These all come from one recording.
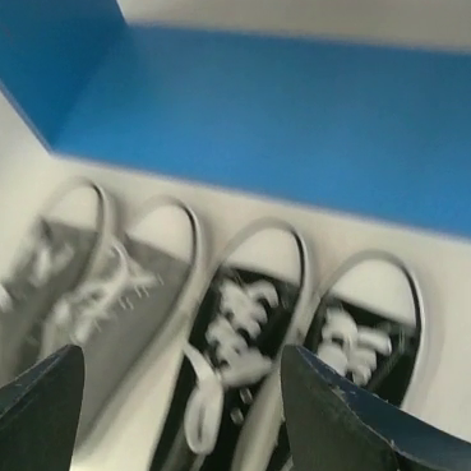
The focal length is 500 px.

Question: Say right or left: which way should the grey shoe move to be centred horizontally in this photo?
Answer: Right.

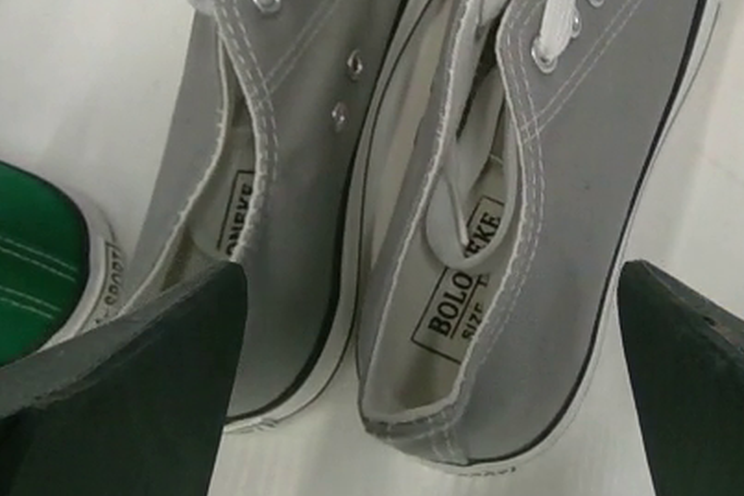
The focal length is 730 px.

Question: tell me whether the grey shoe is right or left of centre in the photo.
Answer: Right.

